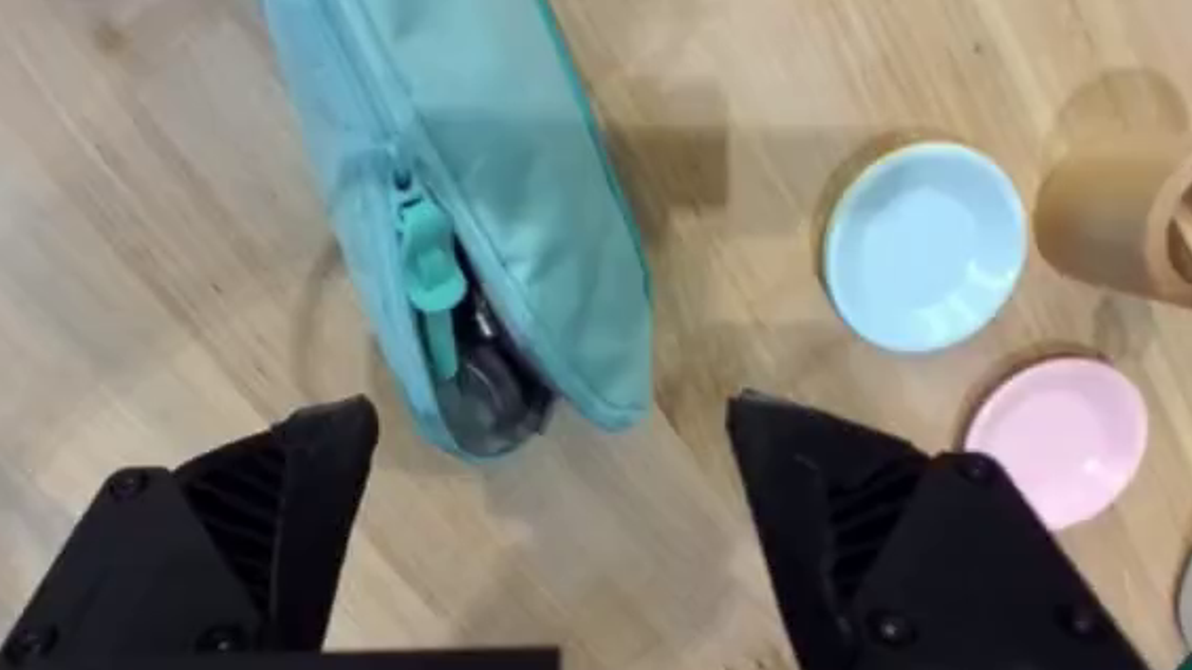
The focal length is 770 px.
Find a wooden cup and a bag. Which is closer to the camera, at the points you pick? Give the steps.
Wooden cup: pixel (1131, 208), depth ≈ 26.5 cm
Bag: pixel (476, 168), depth ≈ 21.2 cm
Compare the depths: 21.2 < 26.5
Answer: bag
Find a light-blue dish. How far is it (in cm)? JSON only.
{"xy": [924, 246], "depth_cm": 30.4}
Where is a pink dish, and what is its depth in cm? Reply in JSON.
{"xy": [1059, 436], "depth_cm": 33.3}
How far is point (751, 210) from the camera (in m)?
0.305
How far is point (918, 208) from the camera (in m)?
0.300
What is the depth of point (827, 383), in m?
0.328
